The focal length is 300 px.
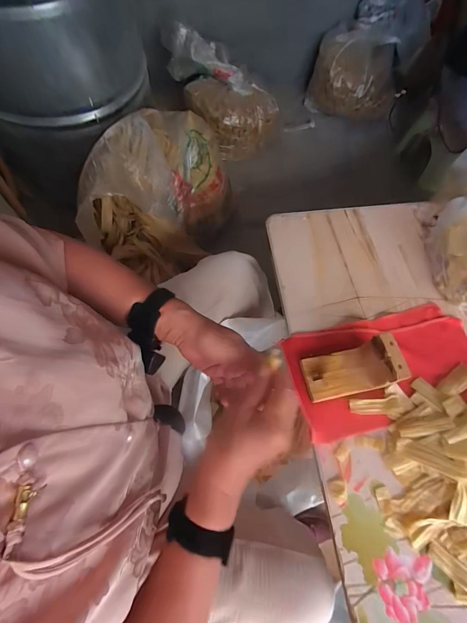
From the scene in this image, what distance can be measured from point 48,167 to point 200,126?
53.9cm

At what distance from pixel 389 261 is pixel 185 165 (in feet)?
1.986

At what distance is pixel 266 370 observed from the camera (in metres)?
0.318

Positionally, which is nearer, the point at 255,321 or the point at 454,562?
the point at 454,562

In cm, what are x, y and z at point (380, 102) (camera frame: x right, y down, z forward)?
(68.0, -96.6, 139.2)

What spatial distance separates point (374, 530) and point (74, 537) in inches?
13.65

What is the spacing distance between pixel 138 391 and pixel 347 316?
0.335 metres

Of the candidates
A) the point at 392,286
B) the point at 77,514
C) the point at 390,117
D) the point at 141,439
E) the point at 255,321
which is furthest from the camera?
the point at 390,117

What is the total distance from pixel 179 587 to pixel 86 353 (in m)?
0.222

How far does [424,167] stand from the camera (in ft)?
4.256

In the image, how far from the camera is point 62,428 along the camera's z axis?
212mm

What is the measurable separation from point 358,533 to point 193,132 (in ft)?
3.045

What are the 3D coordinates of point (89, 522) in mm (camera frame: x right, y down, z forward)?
(-101, 147, 211)

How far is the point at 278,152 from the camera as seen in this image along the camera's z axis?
1.223m

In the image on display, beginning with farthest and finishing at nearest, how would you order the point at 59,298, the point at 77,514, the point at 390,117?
the point at 390,117 → the point at 59,298 → the point at 77,514

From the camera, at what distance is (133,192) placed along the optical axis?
2.324ft

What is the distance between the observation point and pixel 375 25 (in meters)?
1.290

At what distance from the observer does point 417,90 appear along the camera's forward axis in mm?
1252

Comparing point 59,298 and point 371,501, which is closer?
point 59,298

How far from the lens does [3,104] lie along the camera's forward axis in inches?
31.43

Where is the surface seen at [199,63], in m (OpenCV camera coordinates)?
(-0.126, -0.932, 1.132)

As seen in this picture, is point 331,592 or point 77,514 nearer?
point 77,514

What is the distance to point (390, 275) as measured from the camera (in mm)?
517
